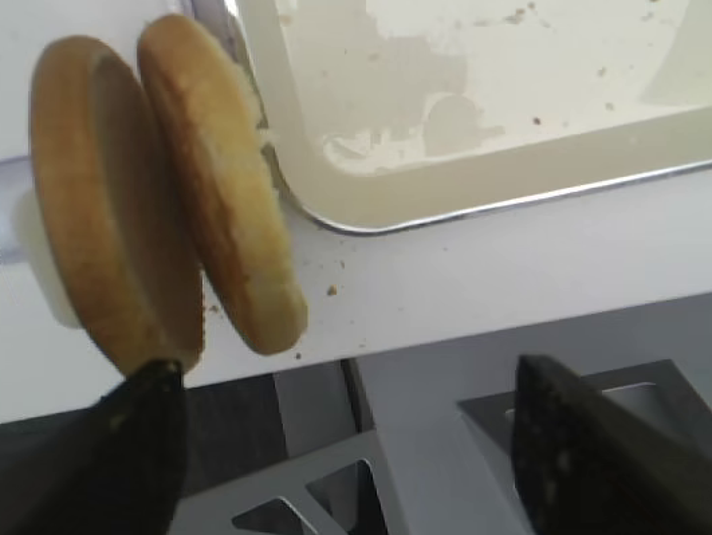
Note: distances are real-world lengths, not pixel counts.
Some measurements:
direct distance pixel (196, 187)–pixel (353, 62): 7.5 centimetres
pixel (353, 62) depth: 20.1 centimetres
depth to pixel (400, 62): 20.1 centimetres
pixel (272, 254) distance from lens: 13.7 centimetres
